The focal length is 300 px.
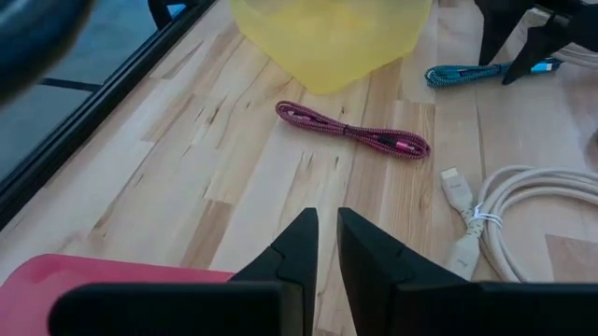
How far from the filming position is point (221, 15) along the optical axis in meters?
0.55

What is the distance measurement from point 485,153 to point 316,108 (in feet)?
0.62

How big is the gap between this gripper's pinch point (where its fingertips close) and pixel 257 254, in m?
0.17

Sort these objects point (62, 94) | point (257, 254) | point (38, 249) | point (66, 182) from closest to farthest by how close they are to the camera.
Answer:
point (257, 254)
point (38, 249)
point (66, 182)
point (62, 94)

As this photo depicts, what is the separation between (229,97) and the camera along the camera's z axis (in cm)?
39.7

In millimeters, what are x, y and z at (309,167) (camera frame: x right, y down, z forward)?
(9, -4, 314)

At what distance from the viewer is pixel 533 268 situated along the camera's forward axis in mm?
233

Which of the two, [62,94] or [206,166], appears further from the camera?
[62,94]

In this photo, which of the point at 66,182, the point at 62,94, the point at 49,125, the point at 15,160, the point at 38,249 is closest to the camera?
the point at 38,249

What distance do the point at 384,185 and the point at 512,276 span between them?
0.12m

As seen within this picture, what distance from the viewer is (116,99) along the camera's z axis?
410 mm

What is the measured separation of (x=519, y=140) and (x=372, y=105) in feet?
0.52

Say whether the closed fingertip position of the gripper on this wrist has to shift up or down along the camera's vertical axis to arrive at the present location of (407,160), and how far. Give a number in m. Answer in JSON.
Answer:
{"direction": "up", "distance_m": 0.030}

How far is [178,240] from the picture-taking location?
10.97 inches

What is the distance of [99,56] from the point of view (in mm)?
2281

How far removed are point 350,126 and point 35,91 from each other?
2594 mm

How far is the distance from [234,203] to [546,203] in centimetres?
28.2

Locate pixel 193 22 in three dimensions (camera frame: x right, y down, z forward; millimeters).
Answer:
(-192, -265, 537)

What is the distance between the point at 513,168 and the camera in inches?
11.23

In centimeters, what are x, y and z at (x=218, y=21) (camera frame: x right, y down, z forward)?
(-14.7, -26.6, 53.3)

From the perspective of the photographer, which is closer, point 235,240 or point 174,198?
point 235,240

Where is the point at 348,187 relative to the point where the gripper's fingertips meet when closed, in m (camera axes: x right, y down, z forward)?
(0.036, -0.003, 0.185)

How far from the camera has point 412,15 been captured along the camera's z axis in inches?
14.58

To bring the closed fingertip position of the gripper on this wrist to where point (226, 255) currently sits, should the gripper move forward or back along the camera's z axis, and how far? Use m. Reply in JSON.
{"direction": "forward", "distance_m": 0.156}

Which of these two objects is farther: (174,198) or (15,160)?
(15,160)

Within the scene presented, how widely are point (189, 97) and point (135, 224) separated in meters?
0.19

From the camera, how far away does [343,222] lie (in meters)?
0.10
